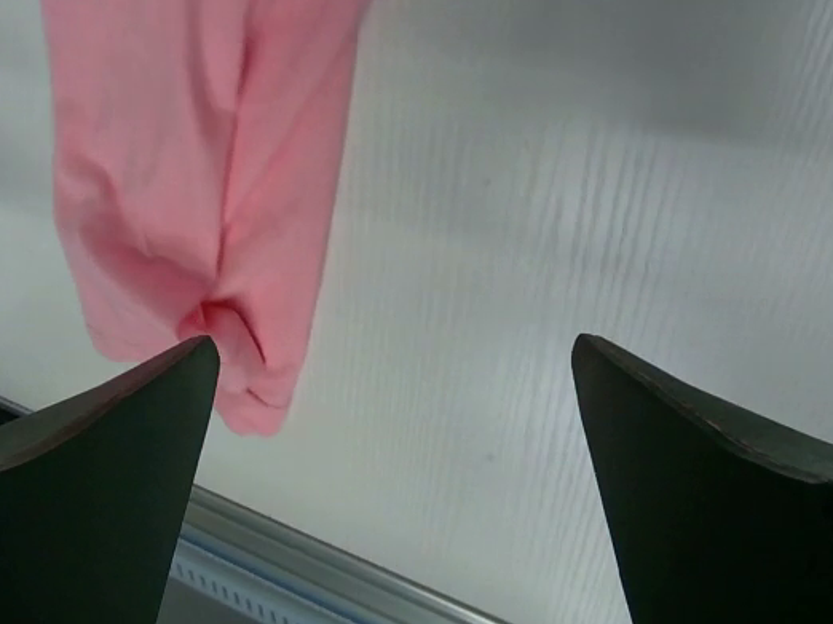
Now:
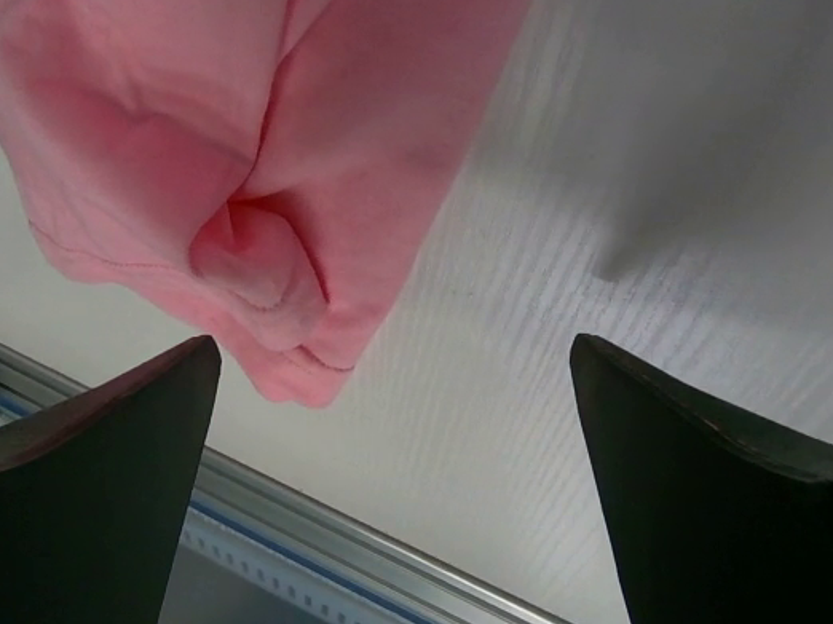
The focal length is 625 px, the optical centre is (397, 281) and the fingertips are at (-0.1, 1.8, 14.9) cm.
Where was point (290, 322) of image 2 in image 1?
[239, 374]
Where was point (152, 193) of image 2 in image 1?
[158, 301]
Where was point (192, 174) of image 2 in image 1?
[180, 289]
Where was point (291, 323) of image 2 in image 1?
[240, 374]
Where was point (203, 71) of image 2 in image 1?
[184, 235]
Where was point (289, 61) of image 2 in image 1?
[228, 228]
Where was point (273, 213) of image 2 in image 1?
[228, 308]
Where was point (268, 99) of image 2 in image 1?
[219, 247]
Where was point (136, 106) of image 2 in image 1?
[150, 254]
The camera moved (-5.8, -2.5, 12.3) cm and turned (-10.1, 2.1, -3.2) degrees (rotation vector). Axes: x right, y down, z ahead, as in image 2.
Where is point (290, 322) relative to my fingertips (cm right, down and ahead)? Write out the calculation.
Same point in image 1: (239, 374)
Lens distortion: small
Corrected for the turn = (239, 374) rotated by (10.1, -2.1, 3.2) degrees = (214, 254)
Parallax in x = 214 - 290 = -76 px
Pixels from centre = 214 - 397 = -183 px
Depth = (focal length × move right - pixels from centre × move ahead) / parallax = (625 × (-5.8) - (-183) × 12.3) / (-76) = (-3625 - (-2250.9)) / (-76) = -1374.1 / (-76) = 18.1 cm
Right of the camera = (x - centre x) × depth / focal length = (290 - 397) × 18.1 / 625 = -3.1 cm
Down from the camera = (y - centre y) × depth / focal length = (322 - 281) × 18.1 / 625 = 1.2 cm
Offset = (right, down, depth) - fingertips = (-3.1, 1.2, 18.1) - (-0.1, 1.8, 14.9) = (-3.0, -0.6, 3.2) cm
Between the fingers? no
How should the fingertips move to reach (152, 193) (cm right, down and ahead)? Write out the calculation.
Same point in image 1: (158, 301)
Lens distortion: small, but there's too little parallax to triangulate reliably
Depth by eye ≈ 15.4 cm
Right of the camera = (x - centre x) × depth / focal length = (152 - 397) × 15.4 / 625 = -6.0 cm
Down from the camera = (y - centre y) × depth / focal length = (193 - 281) × 15.4 / 625 = -2.2 cm
Offset = (right, down, depth) - fingertips = (-6.0, -2.2, 15.4) - (-0.1, 1.8, 14.9) = (-5.9, -4.0, 0.5) cm
Between the fingers? no
